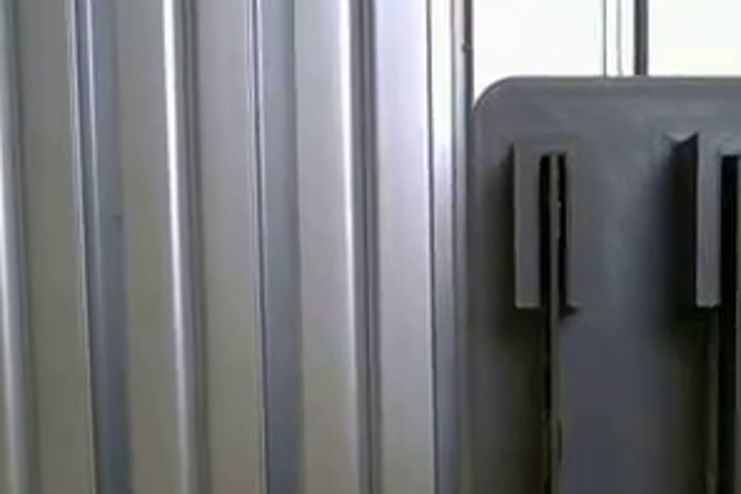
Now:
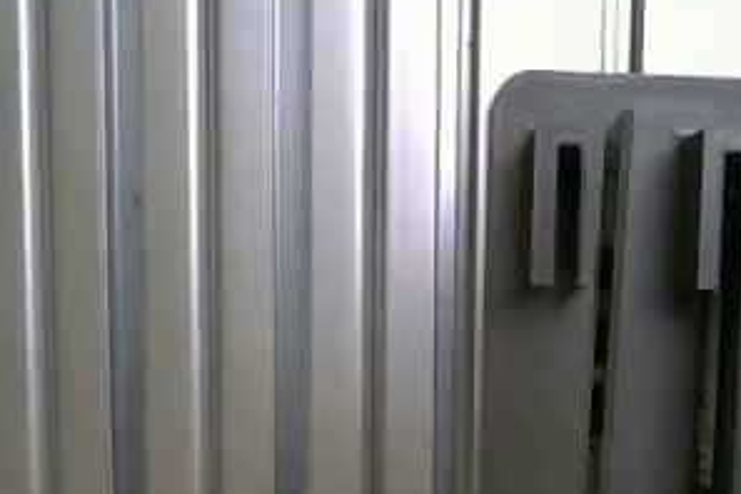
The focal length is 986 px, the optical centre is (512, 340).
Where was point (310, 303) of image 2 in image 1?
[298, 323]
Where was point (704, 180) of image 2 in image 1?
[700, 188]
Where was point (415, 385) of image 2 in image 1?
[410, 407]
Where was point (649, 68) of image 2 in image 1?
[653, 66]
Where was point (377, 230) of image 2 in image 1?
[367, 245]
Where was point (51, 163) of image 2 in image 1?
[25, 182]
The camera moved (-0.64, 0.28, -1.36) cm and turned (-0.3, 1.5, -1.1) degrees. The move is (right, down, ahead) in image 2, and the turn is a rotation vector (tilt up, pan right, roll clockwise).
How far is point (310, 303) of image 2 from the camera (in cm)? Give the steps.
Same point in image 1: (298, 323)
Lens distortion: small
With the camera's turn undone = (298, 323) rotated by (0.3, -1.5, 1.1) degrees = (271, 313)
Parallax in x = 271 - 310 = -39 px
Pixels from centre = 271 - 512 = -241 px
Depth = (focal length · move right - pixels from centre · move ahead) / parallax = (986 · (-0.64) - (-241) · (-1.36)) / (-39) = (-631.04 - 327.76) / (-39) = -958.8 / (-39) = 24.6 cm
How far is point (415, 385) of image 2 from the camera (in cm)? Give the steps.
Same point in image 1: (410, 407)
Lens distortion: small
With the camera's turn undone = (410, 407) rotated by (0.3, -1.5, 1.1) degrees = (383, 400)
Parallax in x = 383 - 415 = -32 px
Pixels from centre = 383 - 512 = -129 px
Depth = (focal length · move right - pixels from centre · move ahead) / parallax = (986 · (-0.64) - (-129) · (-1.36)) / (-32) = (-631.04 - 175.44) / (-32) = -806.48 / (-32) = 25.2 cm
